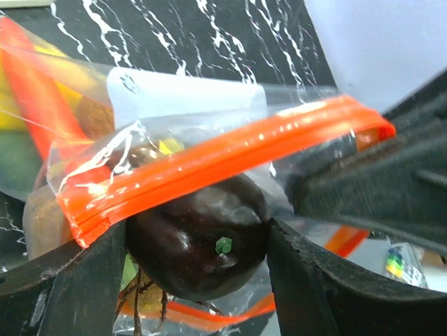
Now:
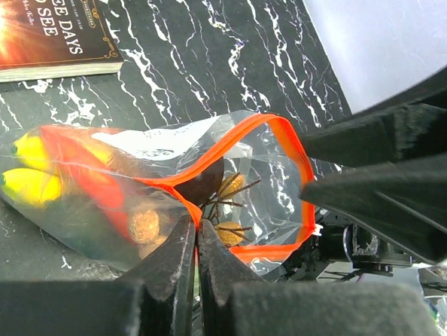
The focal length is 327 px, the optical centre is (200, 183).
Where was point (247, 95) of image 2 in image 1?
[219, 39]
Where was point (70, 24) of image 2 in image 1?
out of view
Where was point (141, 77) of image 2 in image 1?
[86, 14]
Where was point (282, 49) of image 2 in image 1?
out of view
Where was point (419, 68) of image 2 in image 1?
[401, 7]
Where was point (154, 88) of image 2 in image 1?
[105, 29]
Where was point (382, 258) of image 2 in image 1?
hidden
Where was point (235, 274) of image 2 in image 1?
on the gripper
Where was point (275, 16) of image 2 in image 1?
out of view
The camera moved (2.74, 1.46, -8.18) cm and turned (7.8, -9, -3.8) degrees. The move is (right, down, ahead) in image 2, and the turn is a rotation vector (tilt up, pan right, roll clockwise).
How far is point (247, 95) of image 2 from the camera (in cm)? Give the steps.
Same point in image 1: (219, 39)
Lens distortion: small
Without the rotation = (219, 39) rotated by (-7.8, 9, 3.8) degrees = (277, 90)
Shift in x = 277 − 247 = 30 px
Pixels from centre = 277 − 200 = 77 px
Depth = (focal length × move right − pixels from centre × move ahead) / shift = (327 × 2.74 − 77 × (-8.18)) / 30 = (895.98 − (-629.86)) / 30 = 1525.84 / 30 = 50.9 cm
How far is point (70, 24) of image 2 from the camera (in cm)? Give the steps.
Same point in image 1: out of view, so can't triangulate
Estimated depth ≈ 36.9 cm
